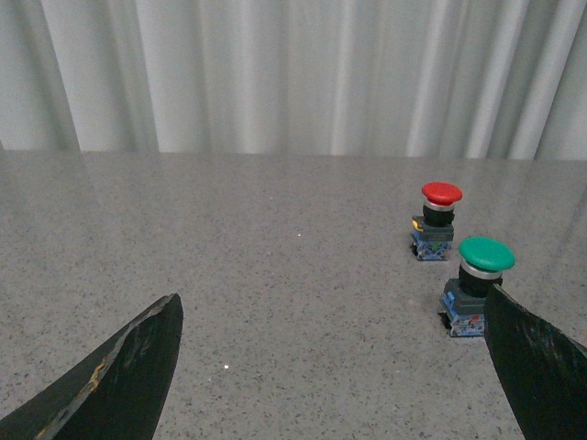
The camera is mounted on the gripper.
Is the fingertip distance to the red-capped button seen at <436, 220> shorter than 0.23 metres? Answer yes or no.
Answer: No
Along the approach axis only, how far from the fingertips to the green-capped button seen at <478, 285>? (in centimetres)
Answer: I'd say 13.0 centimetres.
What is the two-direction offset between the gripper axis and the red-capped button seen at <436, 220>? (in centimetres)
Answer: Move the gripper 13.2 centimetres right and 11.0 centimetres down.
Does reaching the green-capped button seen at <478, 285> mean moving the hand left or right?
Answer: Confirmed: right.
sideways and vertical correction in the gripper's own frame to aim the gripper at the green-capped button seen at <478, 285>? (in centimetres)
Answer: It's 12.6 centimetres right and 10.5 centimetres down.
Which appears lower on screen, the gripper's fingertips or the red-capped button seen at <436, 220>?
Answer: In the picture, the gripper's fingertips appear lower than the red-capped button seen at <436, 220>.
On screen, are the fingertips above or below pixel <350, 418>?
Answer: The fingertips appear above pixel <350, 418> in the photo.
